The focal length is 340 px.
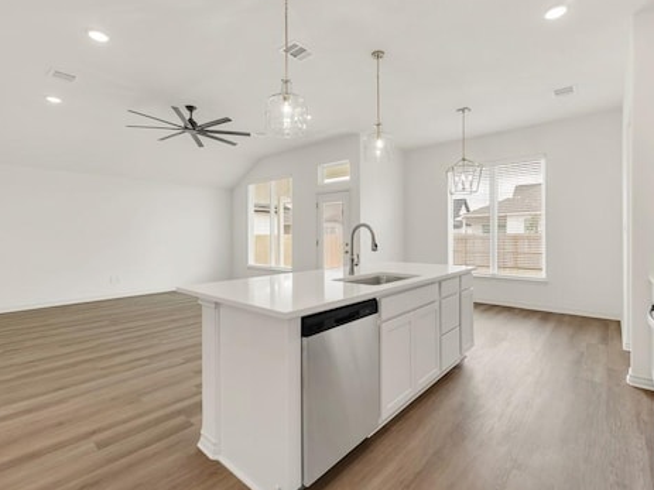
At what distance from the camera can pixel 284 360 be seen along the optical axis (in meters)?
1.55

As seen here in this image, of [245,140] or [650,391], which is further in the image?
[245,140]

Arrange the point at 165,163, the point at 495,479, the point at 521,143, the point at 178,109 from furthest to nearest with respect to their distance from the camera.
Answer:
the point at 165,163
the point at 521,143
the point at 178,109
the point at 495,479

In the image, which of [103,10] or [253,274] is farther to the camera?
[253,274]

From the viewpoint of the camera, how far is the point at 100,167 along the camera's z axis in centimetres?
619

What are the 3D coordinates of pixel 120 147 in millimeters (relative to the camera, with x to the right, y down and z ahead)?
(-3449, -1640, 5697)

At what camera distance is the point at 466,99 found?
14.2 feet

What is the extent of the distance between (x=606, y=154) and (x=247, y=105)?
496 cm

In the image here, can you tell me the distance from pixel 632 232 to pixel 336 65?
300 cm

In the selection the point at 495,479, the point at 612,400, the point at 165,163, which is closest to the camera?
the point at 495,479

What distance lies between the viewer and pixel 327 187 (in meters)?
6.28

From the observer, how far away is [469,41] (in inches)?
119

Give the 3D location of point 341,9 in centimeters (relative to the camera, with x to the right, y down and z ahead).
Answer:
(10, -178, 255)

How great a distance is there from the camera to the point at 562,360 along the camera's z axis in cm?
329

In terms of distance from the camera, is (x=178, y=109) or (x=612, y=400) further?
(x=178, y=109)

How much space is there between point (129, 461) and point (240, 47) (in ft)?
10.7

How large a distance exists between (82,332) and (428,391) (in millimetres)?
4200

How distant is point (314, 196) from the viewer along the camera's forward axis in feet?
21.3

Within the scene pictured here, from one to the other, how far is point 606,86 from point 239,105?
443 centimetres

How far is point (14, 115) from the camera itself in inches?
172

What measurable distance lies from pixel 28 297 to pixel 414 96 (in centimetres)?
677

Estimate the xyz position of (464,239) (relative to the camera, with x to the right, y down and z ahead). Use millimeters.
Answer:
(2450, -115, 6166)

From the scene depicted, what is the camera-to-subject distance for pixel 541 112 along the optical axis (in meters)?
4.77
